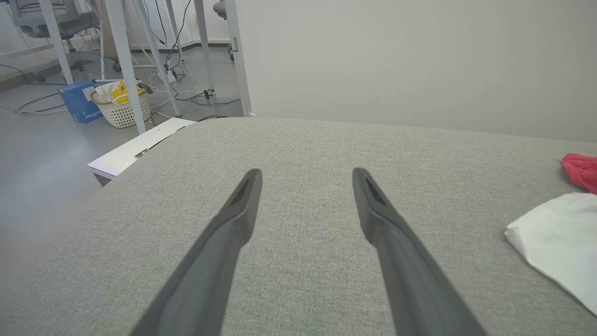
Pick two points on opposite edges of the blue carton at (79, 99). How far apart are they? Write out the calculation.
Physical size ≈ 21.5 cm
Edges: (74, 83), (87, 122)
Apparent size = √((87 − 74)² + (122 − 83)²) = 41 px
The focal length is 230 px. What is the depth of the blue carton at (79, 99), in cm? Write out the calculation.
Distance from the camera = focal length × physical size / apparent size = 230 × 21.5 / 41 = 120.6 cm
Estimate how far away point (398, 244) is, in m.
0.067
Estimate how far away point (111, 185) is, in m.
0.299
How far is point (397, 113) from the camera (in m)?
0.605
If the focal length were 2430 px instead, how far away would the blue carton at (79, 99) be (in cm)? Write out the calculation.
Distance from the camera = focal length × physical size / apparent size = 2430 × 21.5 / 41 = 1274.3 cm
